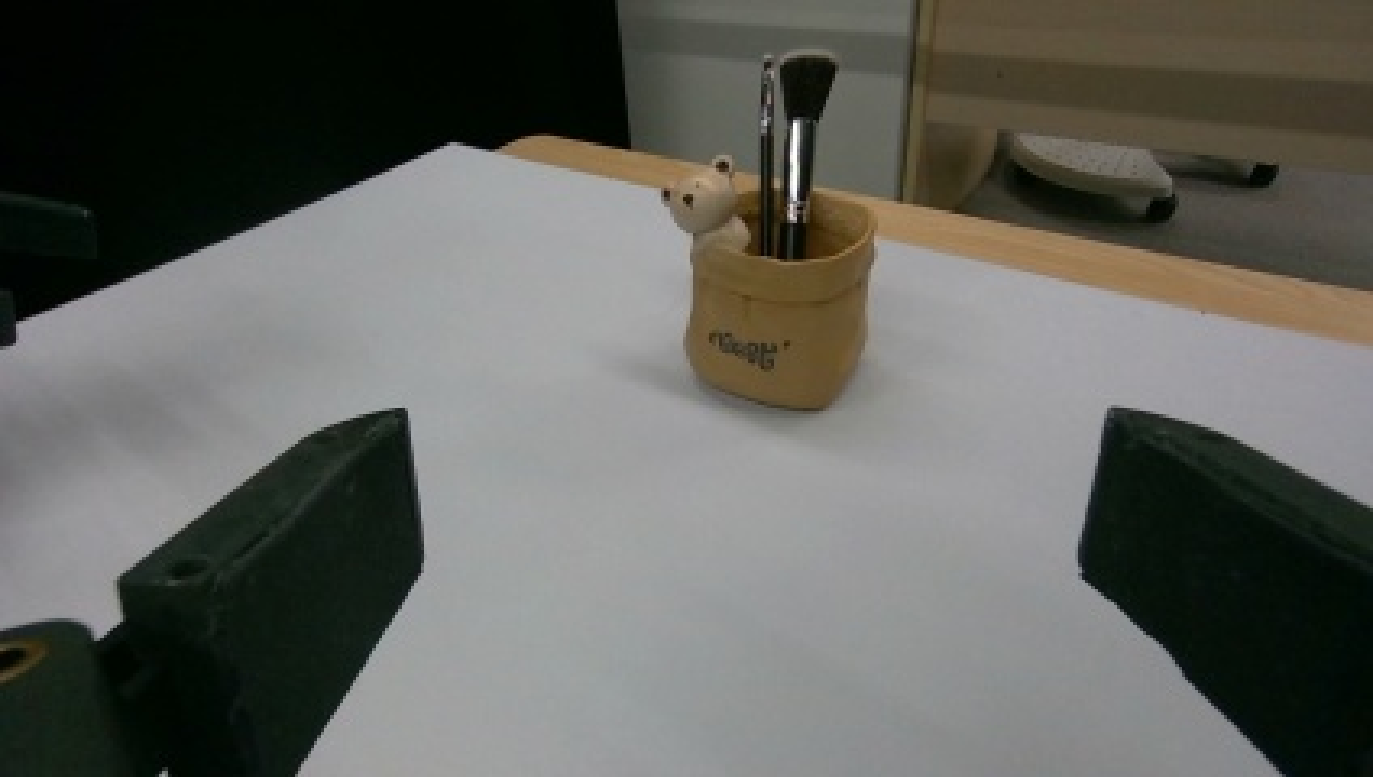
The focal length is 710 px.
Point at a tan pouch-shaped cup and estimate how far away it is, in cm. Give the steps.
Location: (778, 312)
Opposite edges: (694, 290), (865, 305)
Size in pixels = √((865 − 694)² + (305 − 290)²) = 172 px
Actual size ≈ 7.2 cm
Depth = focal length × actual size / size in pixels = 710 × 7.2 / 172 = 29.7 cm
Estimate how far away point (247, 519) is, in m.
0.064
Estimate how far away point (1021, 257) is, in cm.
44.5
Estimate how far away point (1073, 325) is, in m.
0.350
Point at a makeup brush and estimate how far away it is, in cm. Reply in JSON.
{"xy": [807, 66], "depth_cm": 30.5}
